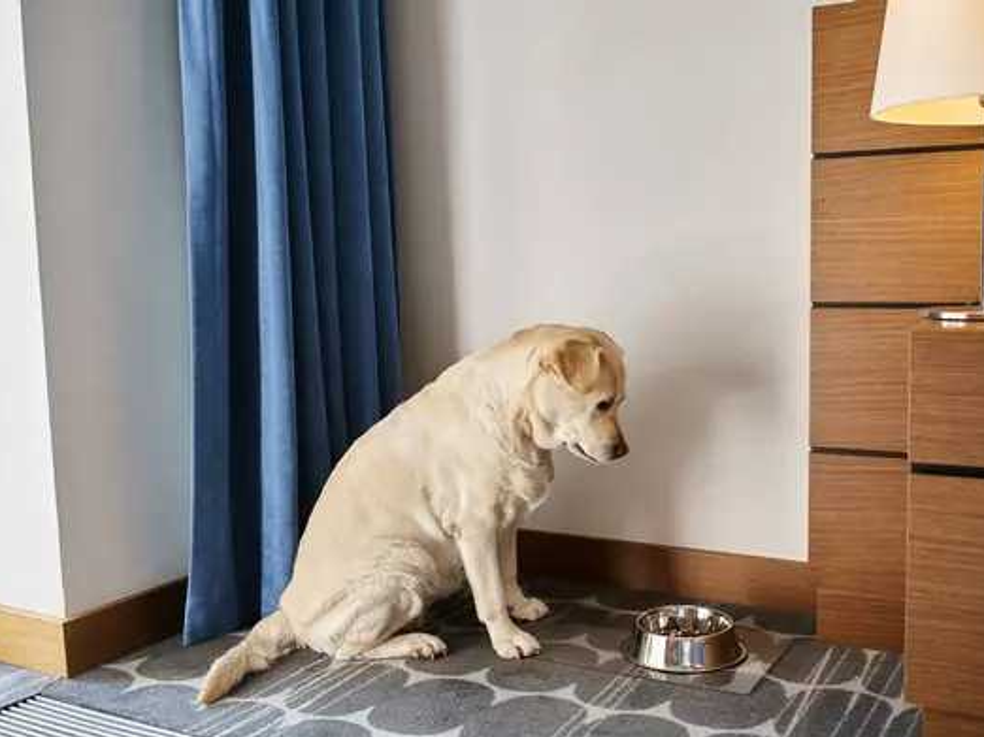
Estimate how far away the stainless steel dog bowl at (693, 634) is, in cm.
226.4
